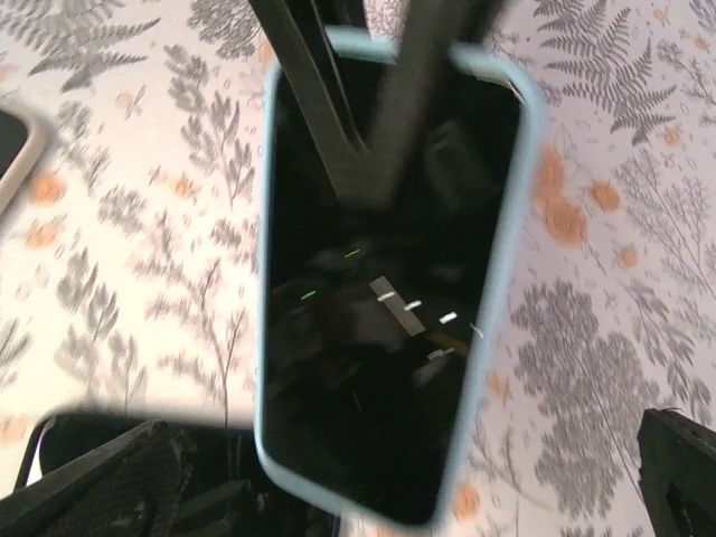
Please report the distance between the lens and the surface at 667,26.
Maybe 0.360 m.
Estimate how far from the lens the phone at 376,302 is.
The depth is 0.136 m.
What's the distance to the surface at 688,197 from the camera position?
The surface at 688,197 sits about 0.328 m away.
